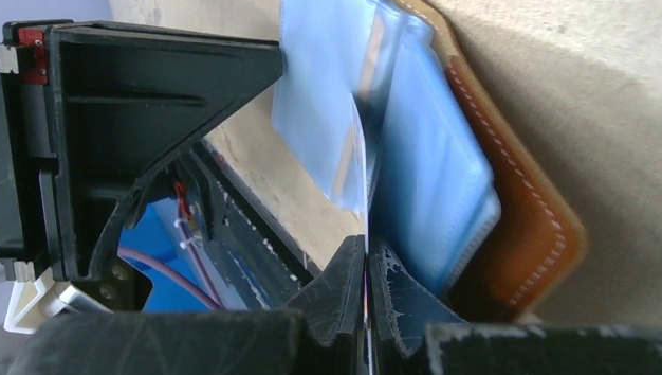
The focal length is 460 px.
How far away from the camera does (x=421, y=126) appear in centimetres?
12.4

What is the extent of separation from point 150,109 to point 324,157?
0.072m

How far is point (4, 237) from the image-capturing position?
187mm

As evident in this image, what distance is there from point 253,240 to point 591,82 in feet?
0.954

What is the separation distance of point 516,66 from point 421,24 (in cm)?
2.9

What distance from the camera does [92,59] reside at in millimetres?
179

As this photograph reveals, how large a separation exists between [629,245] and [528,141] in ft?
0.113

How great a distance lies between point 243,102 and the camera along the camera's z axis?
0.643ft

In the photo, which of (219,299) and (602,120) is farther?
(219,299)

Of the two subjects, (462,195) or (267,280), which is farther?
(267,280)

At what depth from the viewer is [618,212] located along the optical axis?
10.0 cm

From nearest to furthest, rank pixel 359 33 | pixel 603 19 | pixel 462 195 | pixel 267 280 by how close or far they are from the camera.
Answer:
pixel 603 19
pixel 462 195
pixel 359 33
pixel 267 280

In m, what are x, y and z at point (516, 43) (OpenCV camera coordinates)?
(0.046, -0.036, 0.109)

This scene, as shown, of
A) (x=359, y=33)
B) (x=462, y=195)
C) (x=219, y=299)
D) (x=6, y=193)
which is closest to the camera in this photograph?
(x=462, y=195)

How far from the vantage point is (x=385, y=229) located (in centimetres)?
15.0

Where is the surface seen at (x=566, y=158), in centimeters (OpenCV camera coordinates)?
(5.8, -0.7, 10.7)

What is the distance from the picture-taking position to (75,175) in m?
0.187

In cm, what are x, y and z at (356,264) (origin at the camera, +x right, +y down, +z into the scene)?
(0.7, 1.8, 11.2)

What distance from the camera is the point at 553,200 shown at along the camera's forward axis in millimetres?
101

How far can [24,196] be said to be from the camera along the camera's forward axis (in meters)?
0.185

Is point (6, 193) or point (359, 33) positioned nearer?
point (359, 33)

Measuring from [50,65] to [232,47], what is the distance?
64 millimetres

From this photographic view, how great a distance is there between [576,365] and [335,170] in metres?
0.157
